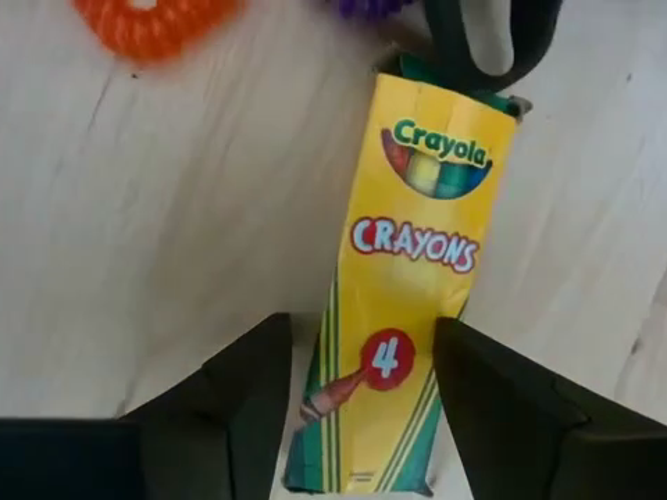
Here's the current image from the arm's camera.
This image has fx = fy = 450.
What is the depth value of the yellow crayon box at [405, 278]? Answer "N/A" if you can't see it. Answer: 10.2 centimeters or so.
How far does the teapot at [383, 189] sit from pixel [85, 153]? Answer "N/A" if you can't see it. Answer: N/A
